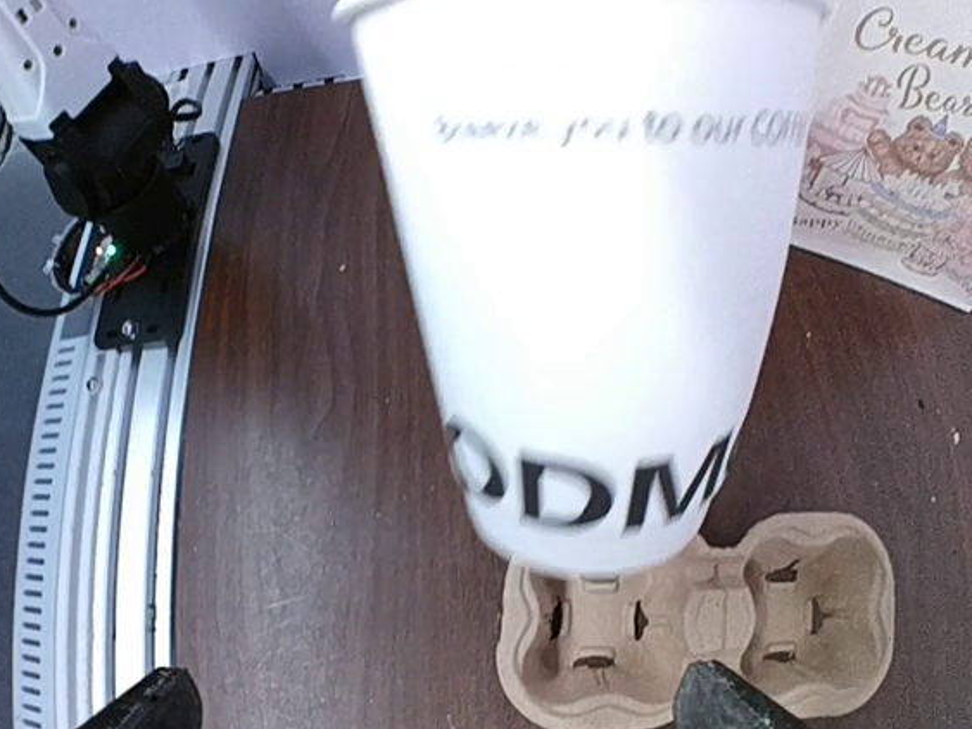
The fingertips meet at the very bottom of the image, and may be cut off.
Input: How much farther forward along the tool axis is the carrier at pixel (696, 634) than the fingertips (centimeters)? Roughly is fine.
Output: The carrier at pixel (696, 634): 11 cm.
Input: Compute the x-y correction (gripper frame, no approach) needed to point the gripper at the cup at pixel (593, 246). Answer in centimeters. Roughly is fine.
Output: To center the cup at pixel (593, 246) on the tool axis, the gripper moves 2 cm right and 8 cm up.
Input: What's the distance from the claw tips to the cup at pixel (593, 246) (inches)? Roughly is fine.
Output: Something like 3 in.
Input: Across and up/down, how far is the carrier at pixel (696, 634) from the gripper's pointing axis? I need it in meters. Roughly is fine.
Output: The gripper should go 0.12 m right and 0.11 m down.
